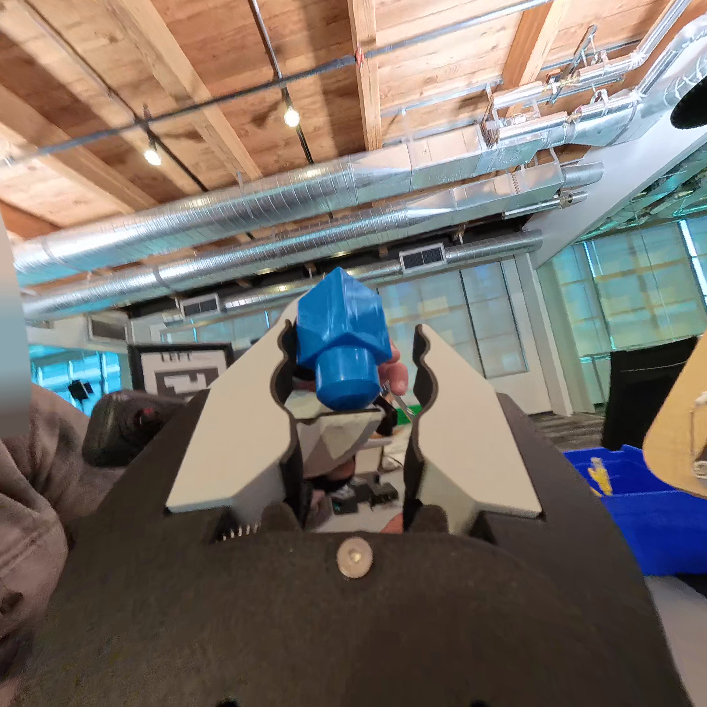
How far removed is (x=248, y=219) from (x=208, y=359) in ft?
8.457

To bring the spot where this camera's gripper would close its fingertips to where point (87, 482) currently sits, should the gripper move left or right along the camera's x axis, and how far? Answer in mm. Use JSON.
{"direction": "left", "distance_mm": 288}

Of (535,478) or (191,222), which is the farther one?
(191,222)

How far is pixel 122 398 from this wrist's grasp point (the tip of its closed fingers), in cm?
14.2

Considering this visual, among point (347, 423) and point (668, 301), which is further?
point (668, 301)

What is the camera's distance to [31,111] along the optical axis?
2170 millimetres

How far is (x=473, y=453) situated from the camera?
72mm

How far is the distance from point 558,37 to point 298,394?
3744 mm

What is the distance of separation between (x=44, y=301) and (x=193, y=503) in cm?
551.1

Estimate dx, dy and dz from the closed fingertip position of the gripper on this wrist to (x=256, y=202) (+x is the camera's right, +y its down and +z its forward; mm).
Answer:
(-898, -1385, 2602)

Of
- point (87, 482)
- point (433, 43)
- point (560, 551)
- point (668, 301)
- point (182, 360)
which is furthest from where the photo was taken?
point (668, 301)

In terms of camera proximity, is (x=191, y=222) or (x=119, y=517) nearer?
(x=119, y=517)

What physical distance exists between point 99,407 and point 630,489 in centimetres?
75.2

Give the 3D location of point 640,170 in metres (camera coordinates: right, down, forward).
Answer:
(2.715, -1.731, 2.802)

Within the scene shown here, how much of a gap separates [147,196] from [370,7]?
2761 mm

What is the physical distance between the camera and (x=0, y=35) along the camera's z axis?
5.822ft

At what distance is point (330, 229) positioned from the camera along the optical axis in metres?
3.414

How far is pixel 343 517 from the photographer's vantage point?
69.6 centimetres

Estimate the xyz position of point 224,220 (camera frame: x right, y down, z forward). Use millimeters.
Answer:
(-1246, -1292, 2871)

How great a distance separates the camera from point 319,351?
12.3cm

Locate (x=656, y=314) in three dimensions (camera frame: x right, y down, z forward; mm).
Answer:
(4823, -618, 4718)

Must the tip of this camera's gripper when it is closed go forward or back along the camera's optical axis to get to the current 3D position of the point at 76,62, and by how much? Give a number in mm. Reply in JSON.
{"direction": "forward", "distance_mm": 1763}

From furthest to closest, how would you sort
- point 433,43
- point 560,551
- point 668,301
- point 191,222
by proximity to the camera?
point 668,301 > point 191,222 > point 433,43 > point 560,551

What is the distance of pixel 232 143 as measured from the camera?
2.580 meters

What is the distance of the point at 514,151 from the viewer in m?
2.643

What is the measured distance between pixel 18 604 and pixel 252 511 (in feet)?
1.035

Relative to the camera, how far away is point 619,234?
4.955 m
